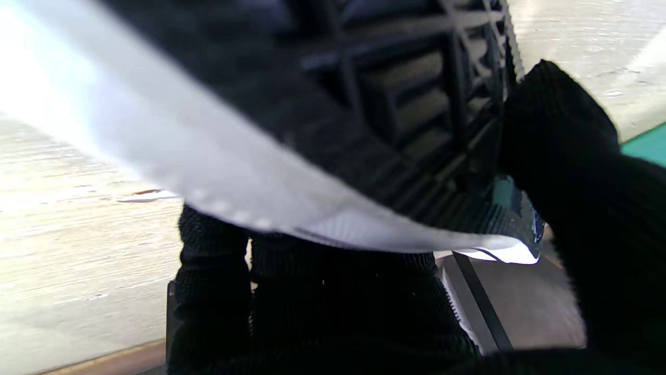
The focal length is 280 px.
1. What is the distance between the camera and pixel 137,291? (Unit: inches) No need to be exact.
about 10 in
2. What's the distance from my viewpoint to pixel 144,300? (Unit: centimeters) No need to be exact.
about 27 cm
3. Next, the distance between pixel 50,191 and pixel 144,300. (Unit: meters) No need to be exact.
about 0.19 m
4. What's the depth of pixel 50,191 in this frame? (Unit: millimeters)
about 127 mm
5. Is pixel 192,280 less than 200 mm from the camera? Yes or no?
yes
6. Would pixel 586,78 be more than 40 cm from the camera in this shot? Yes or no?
no
